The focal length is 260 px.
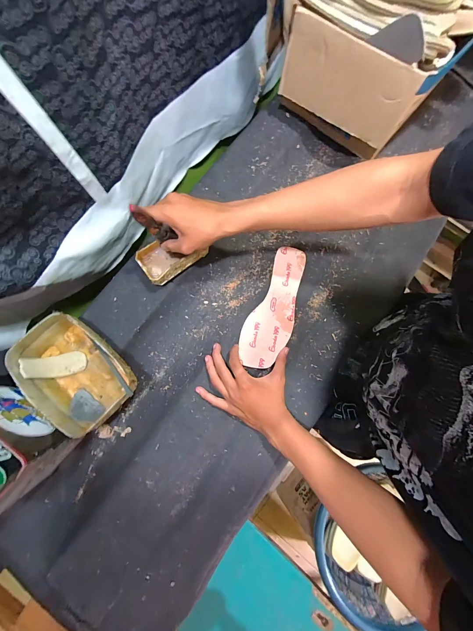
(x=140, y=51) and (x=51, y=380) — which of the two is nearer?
(x=51, y=380)

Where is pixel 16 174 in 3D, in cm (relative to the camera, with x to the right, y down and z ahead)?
(-34.4, -22.0, 40.3)

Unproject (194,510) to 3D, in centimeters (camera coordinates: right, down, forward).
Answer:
(-7.2, 32.9, 43.7)

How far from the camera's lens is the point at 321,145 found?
0.598 m

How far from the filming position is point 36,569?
41.7cm

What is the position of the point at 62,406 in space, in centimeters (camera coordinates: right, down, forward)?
(-28.4, 14.7, 41.9)

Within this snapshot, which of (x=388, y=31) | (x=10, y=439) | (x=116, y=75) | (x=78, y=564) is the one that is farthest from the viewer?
(x=116, y=75)

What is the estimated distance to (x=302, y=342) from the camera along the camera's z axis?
490 mm

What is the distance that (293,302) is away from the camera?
493 mm

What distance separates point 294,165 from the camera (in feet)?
1.899

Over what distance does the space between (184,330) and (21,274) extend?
1.090 feet

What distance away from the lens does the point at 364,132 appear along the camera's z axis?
48.8 centimetres

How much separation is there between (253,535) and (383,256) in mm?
735

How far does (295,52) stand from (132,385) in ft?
2.070

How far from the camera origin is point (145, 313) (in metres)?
0.487

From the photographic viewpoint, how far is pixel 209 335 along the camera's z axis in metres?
0.500

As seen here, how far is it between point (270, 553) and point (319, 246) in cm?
77.2

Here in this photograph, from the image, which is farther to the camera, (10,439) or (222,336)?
(222,336)

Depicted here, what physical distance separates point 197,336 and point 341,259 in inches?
12.84

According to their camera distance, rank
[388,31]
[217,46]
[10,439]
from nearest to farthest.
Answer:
1. [10,439]
2. [388,31]
3. [217,46]

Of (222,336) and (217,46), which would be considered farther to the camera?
(217,46)

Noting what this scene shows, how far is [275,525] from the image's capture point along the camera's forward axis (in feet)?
4.050

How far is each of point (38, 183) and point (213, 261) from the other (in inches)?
12.83
